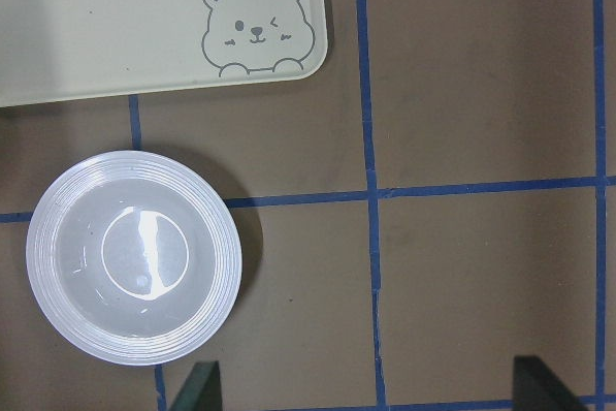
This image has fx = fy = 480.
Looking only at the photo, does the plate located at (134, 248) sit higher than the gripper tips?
Yes.
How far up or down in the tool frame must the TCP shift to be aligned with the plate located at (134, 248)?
3.7 cm down.
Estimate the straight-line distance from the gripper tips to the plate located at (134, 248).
41.8 cm.
